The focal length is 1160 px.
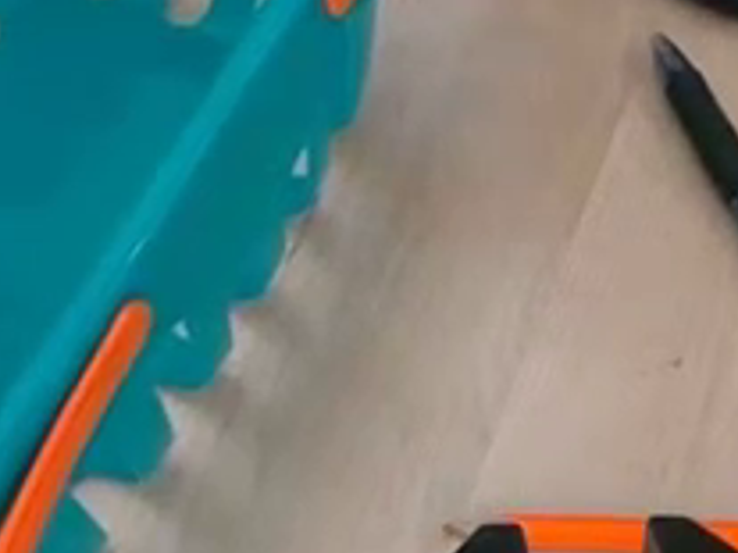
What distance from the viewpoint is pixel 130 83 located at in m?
0.33

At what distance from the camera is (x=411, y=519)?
268mm

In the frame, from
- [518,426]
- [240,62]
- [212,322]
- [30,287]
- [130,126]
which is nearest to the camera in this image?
[240,62]

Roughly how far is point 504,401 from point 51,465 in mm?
130

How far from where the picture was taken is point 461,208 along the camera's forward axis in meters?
0.31

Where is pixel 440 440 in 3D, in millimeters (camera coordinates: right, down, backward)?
(18, 40, -277)

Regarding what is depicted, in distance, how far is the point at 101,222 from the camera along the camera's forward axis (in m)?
0.31

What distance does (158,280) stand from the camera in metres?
0.20

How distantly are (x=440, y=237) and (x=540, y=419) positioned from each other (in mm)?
56

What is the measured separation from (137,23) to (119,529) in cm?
14.7

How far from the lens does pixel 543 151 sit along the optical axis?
0.31 m

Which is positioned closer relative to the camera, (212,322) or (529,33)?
(212,322)

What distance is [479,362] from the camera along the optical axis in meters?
0.29

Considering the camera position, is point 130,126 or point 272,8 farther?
point 130,126

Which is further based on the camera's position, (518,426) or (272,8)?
(518,426)

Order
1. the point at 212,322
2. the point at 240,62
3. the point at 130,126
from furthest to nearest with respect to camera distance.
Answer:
1. the point at 130,126
2. the point at 212,322
3. the point at 240,62

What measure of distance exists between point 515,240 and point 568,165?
0.03 m

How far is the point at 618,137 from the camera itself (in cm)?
31.4

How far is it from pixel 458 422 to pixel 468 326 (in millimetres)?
26

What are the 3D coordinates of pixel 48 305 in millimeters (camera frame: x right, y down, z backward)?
(-81, 8, -300)

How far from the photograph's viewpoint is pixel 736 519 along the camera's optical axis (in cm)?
26.3

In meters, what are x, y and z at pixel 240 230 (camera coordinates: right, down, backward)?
(-0.025, -0.009, -0.232)
